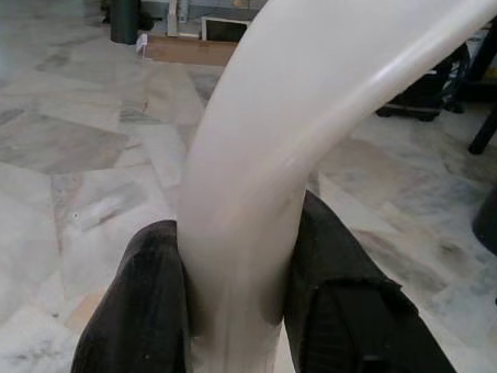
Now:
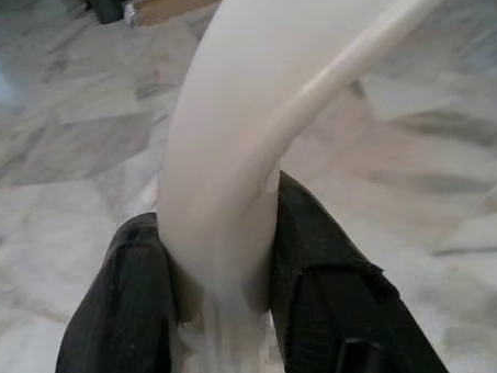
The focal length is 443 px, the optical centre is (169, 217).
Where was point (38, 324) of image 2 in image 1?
out of view
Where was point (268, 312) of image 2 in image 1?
on the gripper
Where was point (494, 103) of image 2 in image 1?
[419, 246]
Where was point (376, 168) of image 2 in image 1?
hidden
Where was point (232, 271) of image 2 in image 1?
moved
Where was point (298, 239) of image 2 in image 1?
on the gripper
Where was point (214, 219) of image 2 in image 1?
moved
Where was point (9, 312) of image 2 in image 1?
out of view
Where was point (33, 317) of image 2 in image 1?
out of view
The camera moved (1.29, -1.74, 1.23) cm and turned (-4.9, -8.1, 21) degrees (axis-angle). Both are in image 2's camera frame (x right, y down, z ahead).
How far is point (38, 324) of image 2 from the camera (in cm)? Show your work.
Same point in image 1: out of view, so can't triangulate
Depth by eye ≈ 96.9 cm
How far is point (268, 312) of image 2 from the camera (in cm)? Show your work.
Same point in image 1: it moves with the camera, so can't triangulate
Depth by eye ≈ 8.7 cm
